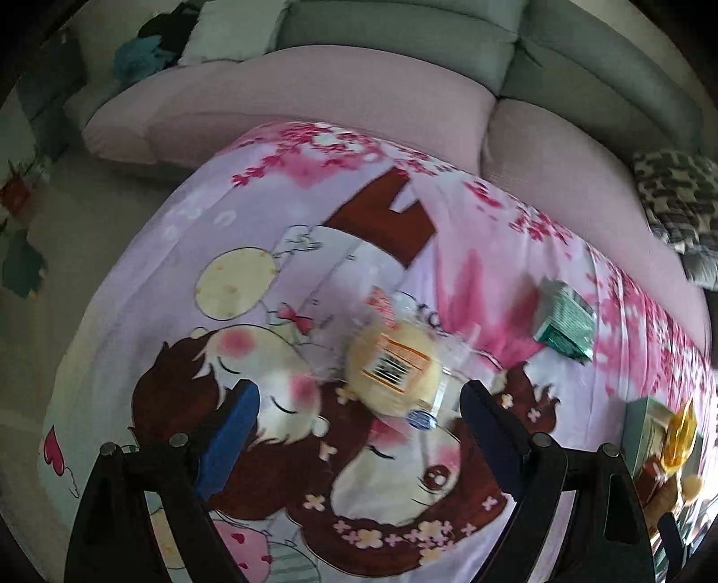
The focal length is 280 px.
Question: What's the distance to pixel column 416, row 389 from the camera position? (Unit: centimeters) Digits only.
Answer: 13.8

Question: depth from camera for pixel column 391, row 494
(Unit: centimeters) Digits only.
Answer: 14.8

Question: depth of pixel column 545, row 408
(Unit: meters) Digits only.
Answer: 0.172

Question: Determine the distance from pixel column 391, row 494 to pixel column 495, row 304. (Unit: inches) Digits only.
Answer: 6.4

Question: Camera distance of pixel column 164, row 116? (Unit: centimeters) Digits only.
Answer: 41.5

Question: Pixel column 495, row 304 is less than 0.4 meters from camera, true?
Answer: Yes

